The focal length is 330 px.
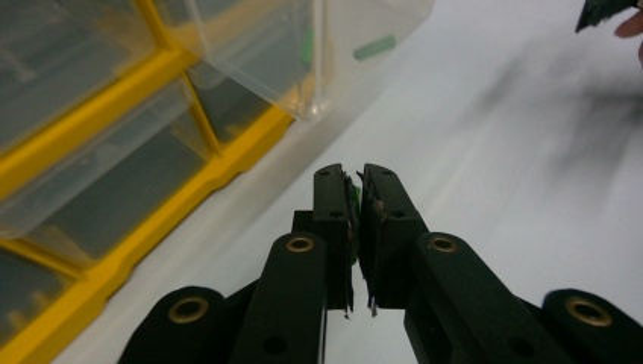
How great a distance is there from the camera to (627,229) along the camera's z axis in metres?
0.24

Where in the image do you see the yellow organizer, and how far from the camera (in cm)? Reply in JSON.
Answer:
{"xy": [152, 188], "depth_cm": 22.3}

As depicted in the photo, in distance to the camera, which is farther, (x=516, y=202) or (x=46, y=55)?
(x=516, y=202)

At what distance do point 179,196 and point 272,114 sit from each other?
0.10 metres

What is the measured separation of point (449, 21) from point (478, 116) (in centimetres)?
14.7

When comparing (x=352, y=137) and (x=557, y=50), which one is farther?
(x=557, y=50)

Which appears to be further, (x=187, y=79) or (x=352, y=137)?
(x=352, y=137)

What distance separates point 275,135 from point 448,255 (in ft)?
0.77

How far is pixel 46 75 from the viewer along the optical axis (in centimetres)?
14.3

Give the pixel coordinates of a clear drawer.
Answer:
(304,53)

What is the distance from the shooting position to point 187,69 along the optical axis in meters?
0.19

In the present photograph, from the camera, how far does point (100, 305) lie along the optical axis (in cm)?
21.9

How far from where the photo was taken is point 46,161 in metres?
0.15

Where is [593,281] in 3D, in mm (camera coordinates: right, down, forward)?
(186, 68, 223)

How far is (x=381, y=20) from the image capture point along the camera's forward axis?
0.15 meters

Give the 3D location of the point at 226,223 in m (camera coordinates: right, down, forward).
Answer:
(-0.074, 0.032, 0.256)

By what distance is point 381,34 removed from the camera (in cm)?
15.5

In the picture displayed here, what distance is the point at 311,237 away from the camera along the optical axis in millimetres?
73

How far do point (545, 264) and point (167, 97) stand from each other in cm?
27.1
